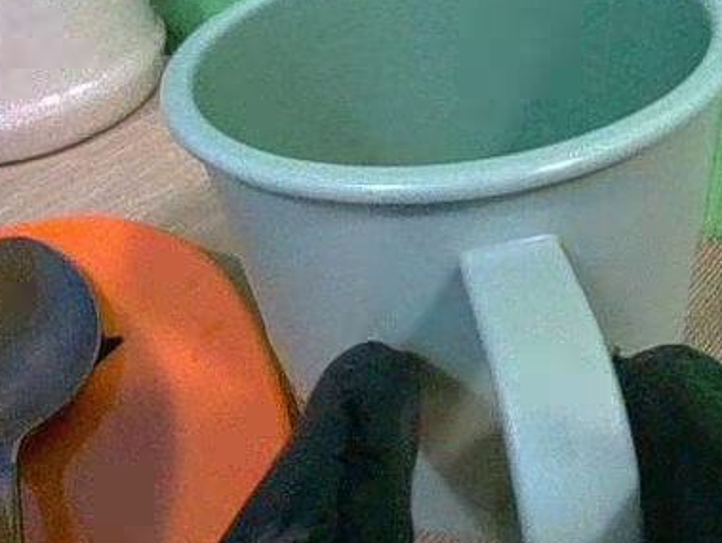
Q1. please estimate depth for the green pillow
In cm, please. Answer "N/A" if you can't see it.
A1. N/A

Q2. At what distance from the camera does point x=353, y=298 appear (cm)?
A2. 11.2cm.

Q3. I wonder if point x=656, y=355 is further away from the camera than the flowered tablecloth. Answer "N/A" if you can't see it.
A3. N/A

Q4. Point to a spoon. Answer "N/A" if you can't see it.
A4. x=4, y=351

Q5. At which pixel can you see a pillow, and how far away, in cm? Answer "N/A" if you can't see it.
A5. N/A

